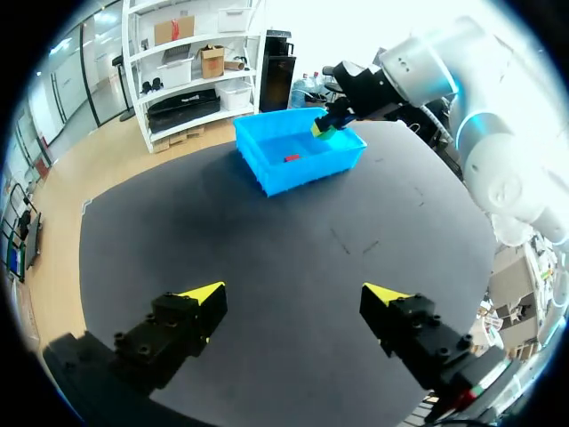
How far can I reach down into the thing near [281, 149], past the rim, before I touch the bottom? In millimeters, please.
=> 68
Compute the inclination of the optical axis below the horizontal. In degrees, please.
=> 56
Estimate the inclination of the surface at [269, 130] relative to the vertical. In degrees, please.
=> 6
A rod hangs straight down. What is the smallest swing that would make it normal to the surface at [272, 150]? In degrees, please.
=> 4
